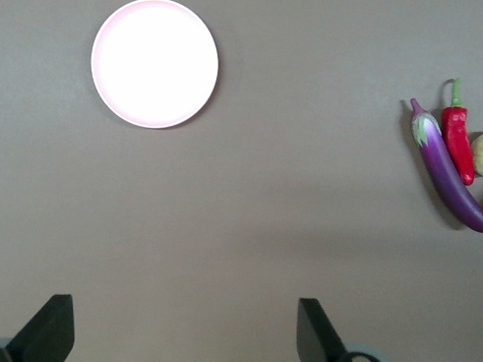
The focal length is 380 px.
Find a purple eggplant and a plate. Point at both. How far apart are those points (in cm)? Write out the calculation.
Purple eggplant: pixel (450, 187), depth ≈ 61.4 cm
Plate: pixel (154, 53), depth ≈ 60.8 cm
Gap in the image plane ≈ 52.3 cm
Depth gap = 61.4 - 60.8 = 0.6 cm
Straight-line distance = √(gap in the image plane² + depth gap²) = √(52.3² + 0.6²) = 52.3 cm
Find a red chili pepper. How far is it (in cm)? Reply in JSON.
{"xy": [454, 115], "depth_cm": 60.5}
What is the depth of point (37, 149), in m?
0.63
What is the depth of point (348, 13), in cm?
61.4
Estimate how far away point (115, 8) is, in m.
0.61
